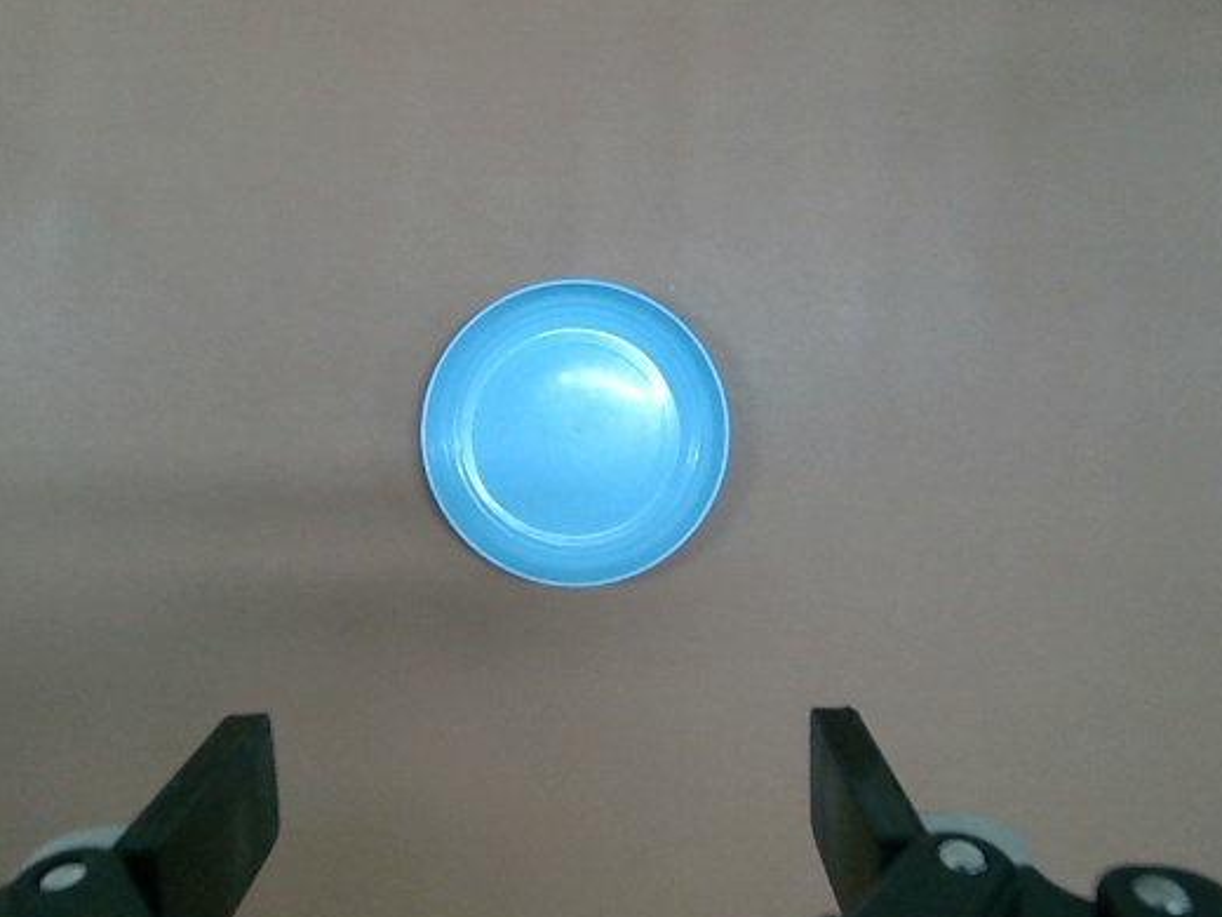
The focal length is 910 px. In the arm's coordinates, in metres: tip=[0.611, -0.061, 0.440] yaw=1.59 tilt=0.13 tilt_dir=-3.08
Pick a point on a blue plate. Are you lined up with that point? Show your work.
Blue plate: pixel (576, 417)
Where the gripper would land: (585, 491)
Gap right in the picture: about -0.006 m
Gap up in the picture: about 0.049 m
Picture right, in the arm's axes = (cos(yaw), sin(yaw)) = (cos(1.59), sin(1.59)) = (-0.019, 1.000)
Picture up, in the arm's axes = (-sin(yaw), cos(yaw)) = (-1.000, -0.019)
Move = gap right * picture right + gap up * picture up = -0.006 * (-0.019, 1.000) + 0.049 * (-1.000, -0.019) = (-0.049, -0.007) m
Target = tip + move = (0.611, -0.061) + (-0.049, -0.007) = (0.562, -0.068) m
Length of the move = sqrt((-0.049)^2 + (-0.007)^2) = 0.049 m
Lined up (within 0.02 m)? 0.049 >= 0.02, so no
